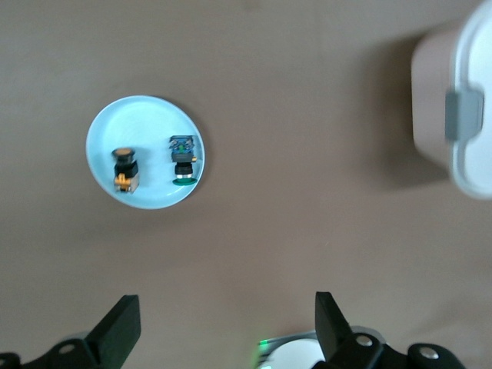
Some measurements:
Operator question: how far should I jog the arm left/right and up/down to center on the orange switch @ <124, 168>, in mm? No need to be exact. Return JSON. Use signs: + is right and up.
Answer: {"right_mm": -183, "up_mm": 65}
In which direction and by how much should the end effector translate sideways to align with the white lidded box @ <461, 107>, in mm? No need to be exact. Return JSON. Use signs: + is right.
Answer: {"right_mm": 254}
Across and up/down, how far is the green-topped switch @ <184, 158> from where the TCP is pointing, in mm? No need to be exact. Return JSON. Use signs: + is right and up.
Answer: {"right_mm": -91, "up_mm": 81}
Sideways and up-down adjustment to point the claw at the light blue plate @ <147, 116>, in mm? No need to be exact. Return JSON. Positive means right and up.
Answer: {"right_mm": -150, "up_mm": 148}
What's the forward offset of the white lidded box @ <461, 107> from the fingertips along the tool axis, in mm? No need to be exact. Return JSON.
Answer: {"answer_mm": 187}
